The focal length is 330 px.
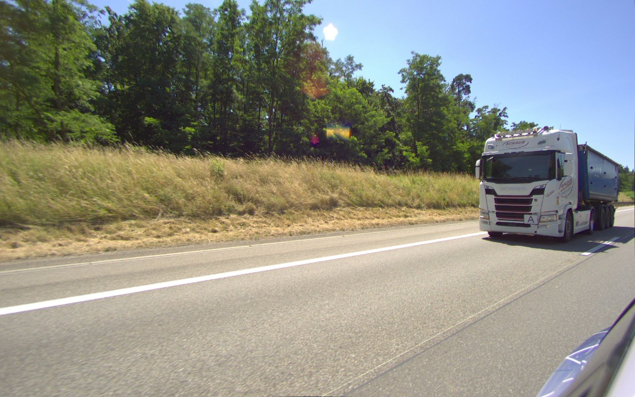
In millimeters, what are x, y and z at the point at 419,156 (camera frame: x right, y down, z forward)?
(12174, -4261, 37762)

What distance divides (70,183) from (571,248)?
14937 mm

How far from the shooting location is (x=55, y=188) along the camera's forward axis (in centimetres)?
984

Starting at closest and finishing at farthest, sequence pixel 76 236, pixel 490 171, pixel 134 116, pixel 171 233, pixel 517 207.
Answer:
pixel 76 236 → pixel 171 233 → pixel 517 207 → pixel 490 171 → pixel 134 116

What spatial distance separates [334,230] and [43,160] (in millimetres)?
10095

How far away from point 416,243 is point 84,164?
11256 millimetres

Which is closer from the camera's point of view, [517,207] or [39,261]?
[39,261]

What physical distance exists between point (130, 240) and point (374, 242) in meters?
7.23

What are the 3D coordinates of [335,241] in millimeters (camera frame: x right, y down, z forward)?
(736, 1449, 10637)

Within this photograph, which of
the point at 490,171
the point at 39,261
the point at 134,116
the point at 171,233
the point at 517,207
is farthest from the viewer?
the point at 134,116

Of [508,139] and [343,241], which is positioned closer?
[343,241]

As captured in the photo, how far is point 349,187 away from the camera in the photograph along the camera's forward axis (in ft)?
58.4

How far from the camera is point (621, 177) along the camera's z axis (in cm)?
1745

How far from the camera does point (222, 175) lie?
14346 mm

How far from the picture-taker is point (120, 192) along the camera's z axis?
35.6 ft

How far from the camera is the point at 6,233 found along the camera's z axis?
27.5 feet

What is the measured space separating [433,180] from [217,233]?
61.1ft

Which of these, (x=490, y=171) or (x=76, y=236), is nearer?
(x=76, y=236)

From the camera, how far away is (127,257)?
25.5 feet

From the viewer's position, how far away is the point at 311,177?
1718 centimetres

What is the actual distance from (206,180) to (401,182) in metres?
13.3

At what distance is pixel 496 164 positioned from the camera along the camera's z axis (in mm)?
12762

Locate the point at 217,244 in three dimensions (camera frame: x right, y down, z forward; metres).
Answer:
(-2.80, 1.41, 9.62)
